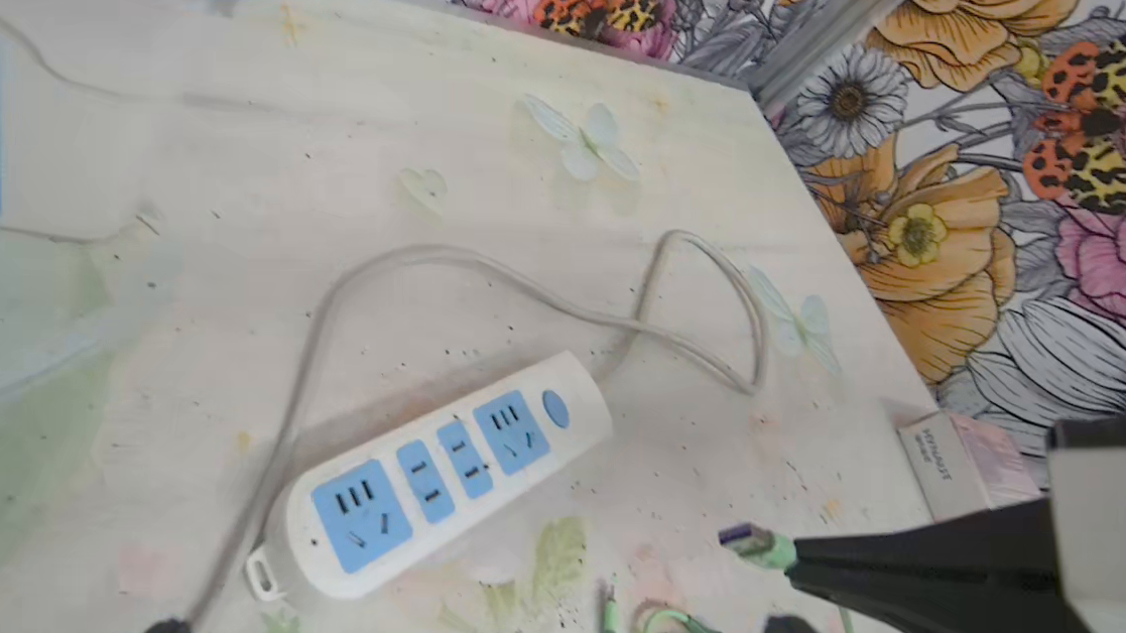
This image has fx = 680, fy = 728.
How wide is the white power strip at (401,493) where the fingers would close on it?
About 0.051 m.
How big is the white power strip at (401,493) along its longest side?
About 0.196 m.
